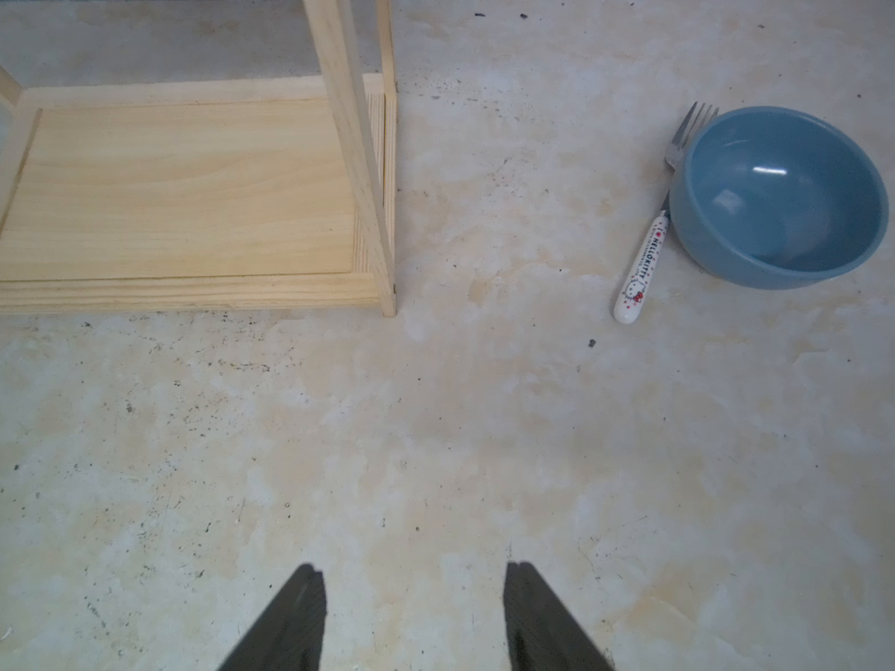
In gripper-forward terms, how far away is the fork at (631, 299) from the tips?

175 mm.

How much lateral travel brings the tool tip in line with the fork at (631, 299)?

139 mm right.

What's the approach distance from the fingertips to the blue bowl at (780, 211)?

215 mm.

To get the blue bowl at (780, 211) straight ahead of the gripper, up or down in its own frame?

Up.

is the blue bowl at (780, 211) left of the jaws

No.

